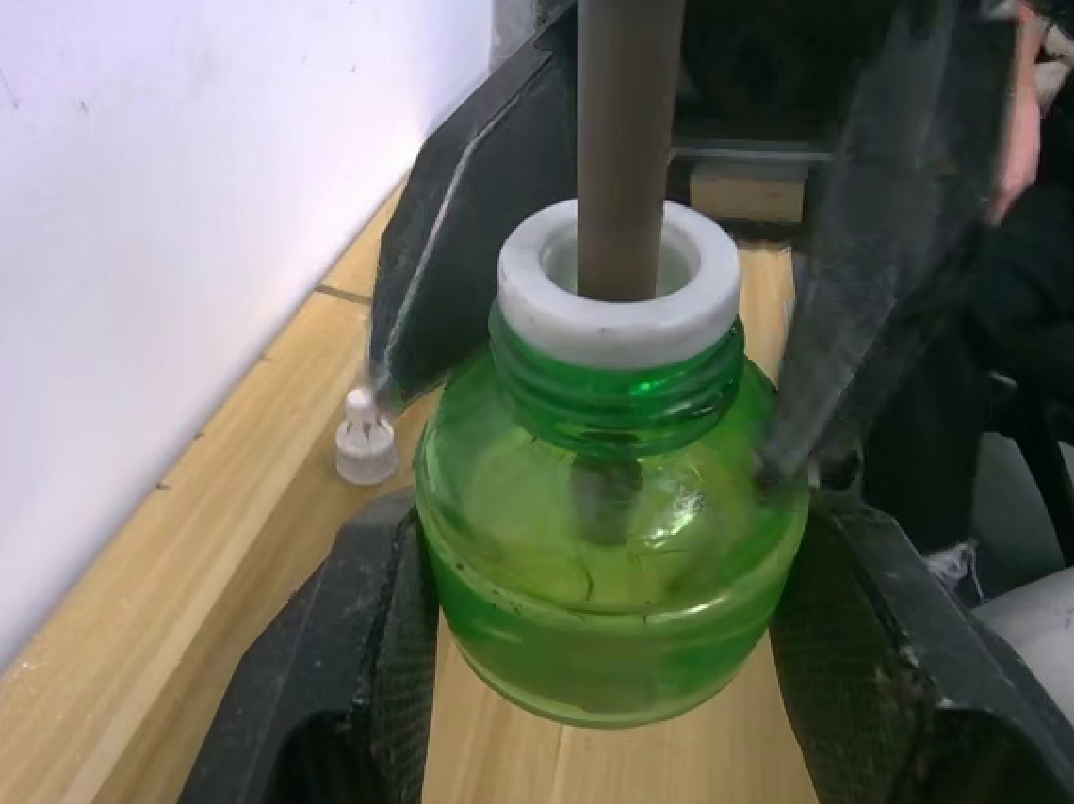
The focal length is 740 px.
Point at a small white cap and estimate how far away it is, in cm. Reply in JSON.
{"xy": [366, 441], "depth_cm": 32.4}
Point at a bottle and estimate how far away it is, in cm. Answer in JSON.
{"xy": [611, 563], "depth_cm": 6.8}
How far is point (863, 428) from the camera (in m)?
0.068
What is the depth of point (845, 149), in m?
0.076
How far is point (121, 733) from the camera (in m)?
0.238
